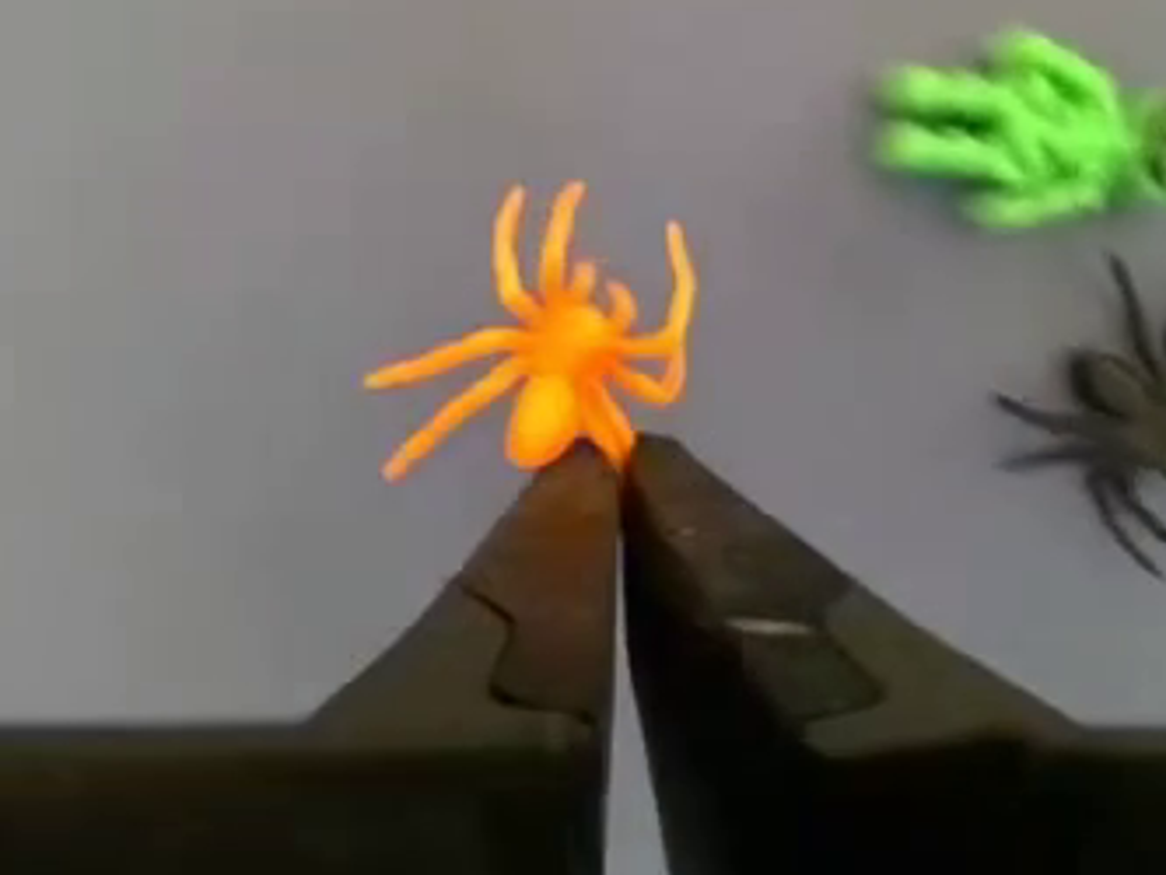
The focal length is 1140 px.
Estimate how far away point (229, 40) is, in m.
0.128
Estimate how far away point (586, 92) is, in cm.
12.9
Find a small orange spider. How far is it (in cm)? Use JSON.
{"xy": [568, 351], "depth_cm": 12.5}
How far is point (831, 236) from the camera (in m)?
0.130
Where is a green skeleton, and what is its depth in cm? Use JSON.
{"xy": [1073, 148], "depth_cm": 12.1}
